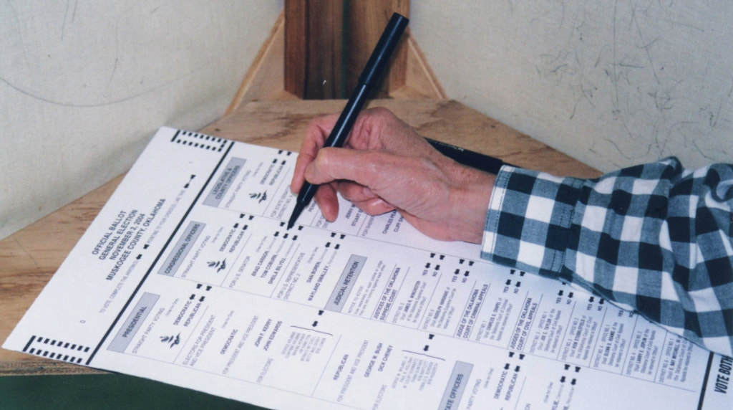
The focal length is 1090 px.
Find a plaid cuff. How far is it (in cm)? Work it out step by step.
Pixel: (530, 220)
Opposite edges: (521, 269), (539, 171)
Size in pixels = sqrt((539 - 521)^2 + (269 - 171)^2) = 100 px
True size: about 5.3 cm
Distance = focal length * true size / size in pixels = 1090 * 5.3 / 100 = 57.8 cm
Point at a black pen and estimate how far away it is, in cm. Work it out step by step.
Pixel: (356, 101)
Opposite edges: (287, 227), (401, 16)
Size in pixels = sqrt((401 - 287)^2 + (227 - 16)^2) = 240 px
True size: about 13.6 cm
Distance = focal length * true size / size in pixels = 1090 * 13.6 / 240 = 61.8 cm
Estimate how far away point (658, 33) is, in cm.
59.8
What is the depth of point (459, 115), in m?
0.707
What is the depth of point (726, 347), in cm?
53.9
